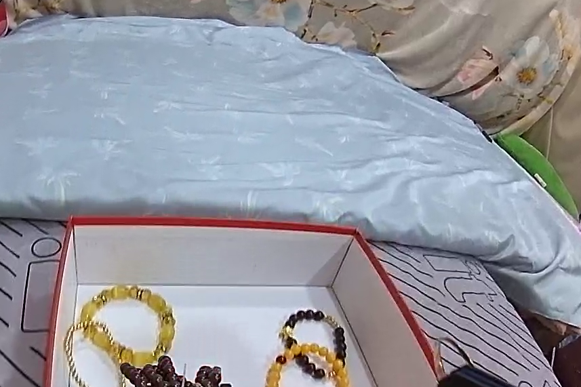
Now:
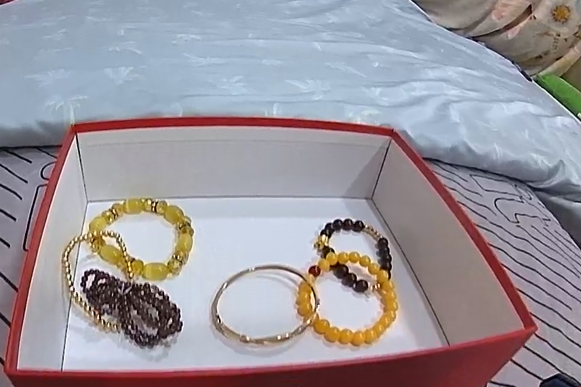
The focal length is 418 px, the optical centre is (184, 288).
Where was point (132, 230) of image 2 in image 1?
[120, 317]
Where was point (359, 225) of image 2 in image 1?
[319, 315]
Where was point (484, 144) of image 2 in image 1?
[439, 224]
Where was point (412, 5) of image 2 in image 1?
[381, 64]
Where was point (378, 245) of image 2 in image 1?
[335, 333]
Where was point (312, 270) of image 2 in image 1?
[279, 360]
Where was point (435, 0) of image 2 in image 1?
[404, 60]
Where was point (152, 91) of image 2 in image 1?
[136, 171]
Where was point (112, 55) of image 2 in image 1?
[97, 124]
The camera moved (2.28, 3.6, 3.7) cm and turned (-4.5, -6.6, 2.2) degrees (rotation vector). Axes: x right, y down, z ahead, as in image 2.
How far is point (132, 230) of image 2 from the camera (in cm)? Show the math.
In image 1: (120, 317)
Lens distortion: small
Corrected for the turn = (120, 317) rotated by (4.5, 6.6, -2.2) degrees = (169, 285)
Disparity in y = 285 - 230 = 55 px
Pixels from centre = 285 - 288 = -3 px
Depth = (focal length × move down - pixels from centre × move ahead) / disparity = (418 × 3.6 - (-3) × 3.7) / 55 = (1504.8 - (-11.1)) / 55 = 1515.9 / 55 = 27.6 cm
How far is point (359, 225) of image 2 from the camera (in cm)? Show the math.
In image 1: (319, 315)
Lens distortion: too large to triangulate
Estimated depth ≈ 27.6 cm
